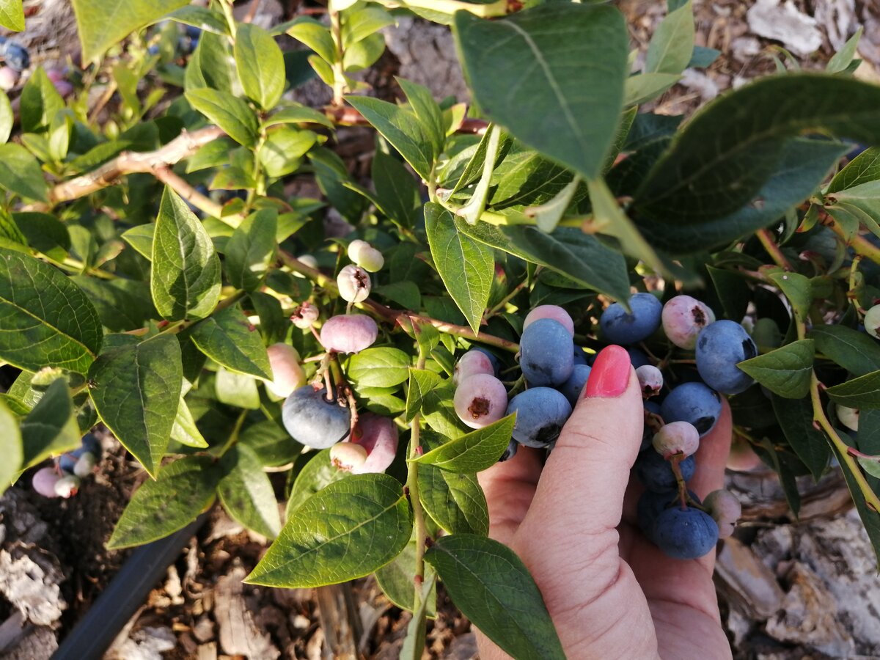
Q: Hey, how wide's the unripe pink blueberry @ (375, 443)?
[a] 1.4 cm [b] 3.0 cm
A: a
Q: Let's figure out how wide the cluster of blueberries @ (661, 417) is.
[a] 7.0 cm [b] 13.2 cm
A: a
Q: Can you estimate how wide the blueberry @ (724, 356) actually is?
[a] 1.6 cm [b] 3.0 cm
A: a
Q: For this image, determine the depth of the blueberry @ (724, 356).
[a] 17.1 cm [b] 9.8 cm
A: a
